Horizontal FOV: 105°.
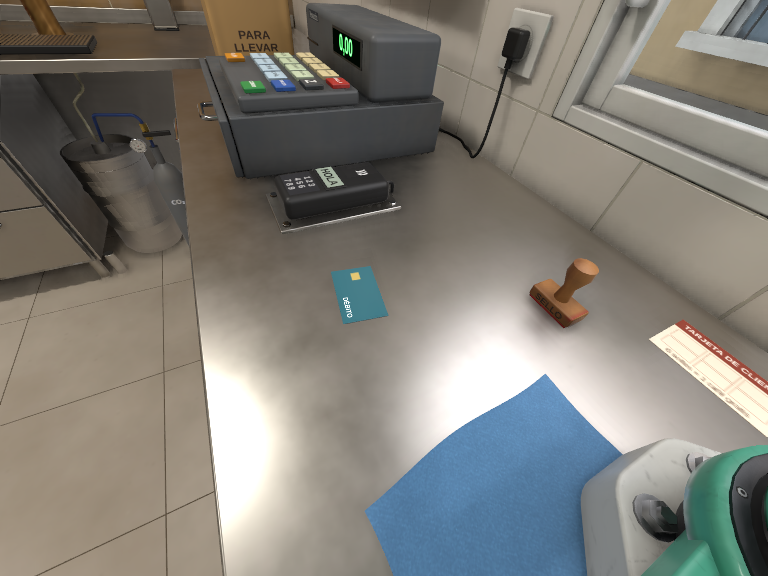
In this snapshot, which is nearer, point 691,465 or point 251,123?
point 691,465

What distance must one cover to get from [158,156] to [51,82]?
0.654 metres

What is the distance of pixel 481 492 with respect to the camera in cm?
23.9

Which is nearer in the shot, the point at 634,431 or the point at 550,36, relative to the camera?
the point at 634,431

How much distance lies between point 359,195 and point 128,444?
46.95 inches

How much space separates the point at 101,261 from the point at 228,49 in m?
1.373

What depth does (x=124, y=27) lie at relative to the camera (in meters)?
1.264

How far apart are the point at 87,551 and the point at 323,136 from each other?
1.266 m

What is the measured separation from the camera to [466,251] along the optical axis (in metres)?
0.441

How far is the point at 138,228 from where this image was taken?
4.848 ft

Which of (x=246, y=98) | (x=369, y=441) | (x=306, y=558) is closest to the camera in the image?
(x=306, y=558)

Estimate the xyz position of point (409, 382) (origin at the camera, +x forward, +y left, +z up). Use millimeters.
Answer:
(297, -26, -95)

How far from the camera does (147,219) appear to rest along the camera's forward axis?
1478 mm

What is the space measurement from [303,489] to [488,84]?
73.8 centimetres

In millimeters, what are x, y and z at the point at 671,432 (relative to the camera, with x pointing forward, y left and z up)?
(284, -275, -138)

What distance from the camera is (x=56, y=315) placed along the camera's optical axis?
131.0cm

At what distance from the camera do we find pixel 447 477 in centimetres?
24.4

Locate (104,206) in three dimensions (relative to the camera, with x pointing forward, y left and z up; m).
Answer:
(1.378, 1.295, 0.378)

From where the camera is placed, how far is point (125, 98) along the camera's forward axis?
148.0 cm

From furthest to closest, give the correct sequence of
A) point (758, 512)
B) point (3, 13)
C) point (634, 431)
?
point (3, 13) > point (634, 431) > point (758, 512)

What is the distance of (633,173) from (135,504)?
146.1 centimetres

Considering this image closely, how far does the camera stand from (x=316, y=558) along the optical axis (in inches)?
8.12

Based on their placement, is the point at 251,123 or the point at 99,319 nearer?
the point at 251,123
